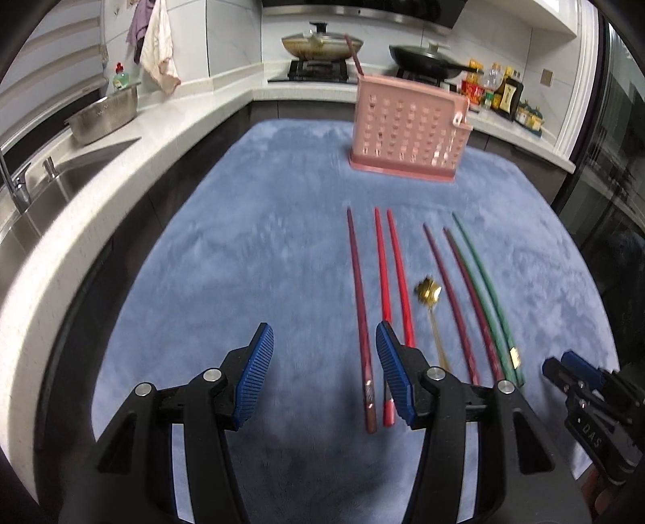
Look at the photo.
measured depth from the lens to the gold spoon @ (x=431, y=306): 216 millimeters.
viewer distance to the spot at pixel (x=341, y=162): 377 millimeters.
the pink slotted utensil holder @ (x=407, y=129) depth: 306 millimeters.
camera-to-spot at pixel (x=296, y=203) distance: 302 millimeters.
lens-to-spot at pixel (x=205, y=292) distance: 215 millimeters.
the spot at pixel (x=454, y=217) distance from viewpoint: 304 millimeters.
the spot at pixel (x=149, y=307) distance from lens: 200 millimeters.
